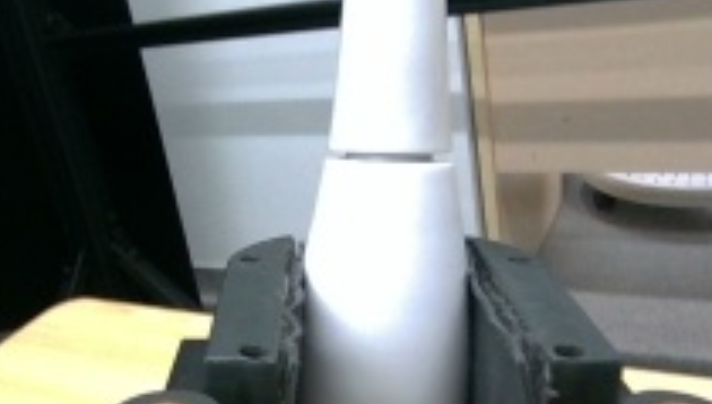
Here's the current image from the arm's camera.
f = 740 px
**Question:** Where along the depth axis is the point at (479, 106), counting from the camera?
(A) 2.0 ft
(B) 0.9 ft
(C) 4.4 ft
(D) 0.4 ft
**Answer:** (C) 4.4 ft

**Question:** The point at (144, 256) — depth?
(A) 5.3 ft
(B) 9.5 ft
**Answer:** (A) 5.3 ft

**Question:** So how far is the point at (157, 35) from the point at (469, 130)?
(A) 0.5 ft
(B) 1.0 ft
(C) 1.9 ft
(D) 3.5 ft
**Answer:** (C) 1.9 ft

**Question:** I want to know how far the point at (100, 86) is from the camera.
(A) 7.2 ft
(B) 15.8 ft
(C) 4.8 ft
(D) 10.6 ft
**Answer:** (C) 4.8 ft

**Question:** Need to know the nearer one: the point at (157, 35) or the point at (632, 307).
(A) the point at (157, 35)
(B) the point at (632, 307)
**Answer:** (A) the point at (157, 35)

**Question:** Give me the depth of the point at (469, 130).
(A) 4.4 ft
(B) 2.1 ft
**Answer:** (A) 4.4 ft

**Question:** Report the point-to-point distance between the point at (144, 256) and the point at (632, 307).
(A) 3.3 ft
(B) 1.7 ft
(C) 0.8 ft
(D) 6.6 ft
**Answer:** (A) 3.3 ft

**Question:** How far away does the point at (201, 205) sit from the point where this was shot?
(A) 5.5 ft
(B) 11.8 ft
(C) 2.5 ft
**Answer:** (A) 5.5 ft

